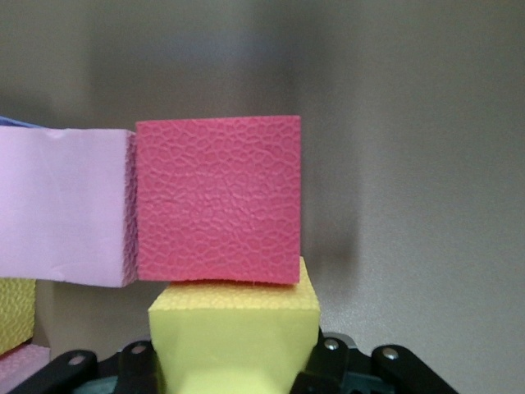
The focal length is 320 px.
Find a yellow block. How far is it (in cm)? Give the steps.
Position in the image: (234, 336)
Edge pixels: (158, 354), (319, 320)
Apparent size = √((319 − 158)² + (354 − 320)²) = 165 px
Physical size ≈ 5.4 cm
Distance = focal length × physical size ÷ apparent size = 320 × 5.4 ÷ 165 = 10.5 cm
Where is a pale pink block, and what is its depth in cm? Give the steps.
Position in the image: (64, 204)
Edge pixels: (68, 129), (68, 281)
Apparent size = 281 − 129 = 152 px
Physical size ≈ 5.3 cm
Distance = focal length × physical size ÷ apparent size = 320 × 5.3 ÷ 152 = 11.2 cm
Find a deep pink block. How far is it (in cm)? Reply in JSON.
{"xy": [218, 199], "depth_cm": 10.8}
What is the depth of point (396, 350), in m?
0.106
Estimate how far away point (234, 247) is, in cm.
10.8
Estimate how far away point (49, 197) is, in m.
0.110
